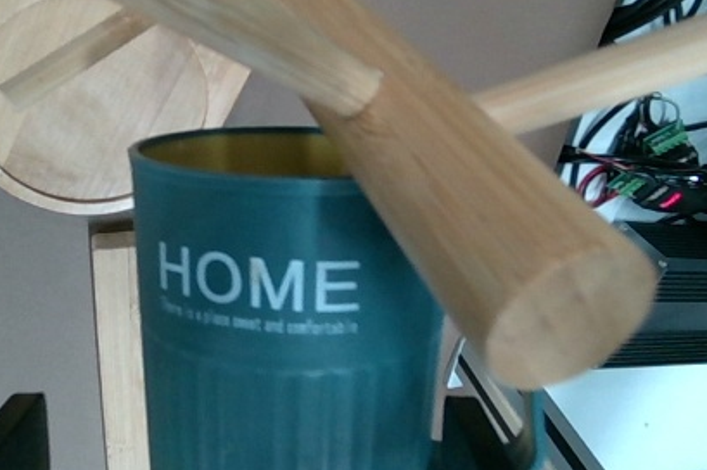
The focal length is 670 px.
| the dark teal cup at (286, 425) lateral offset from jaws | 1.0 cm right |
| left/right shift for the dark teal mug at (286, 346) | 1.0 cm right |
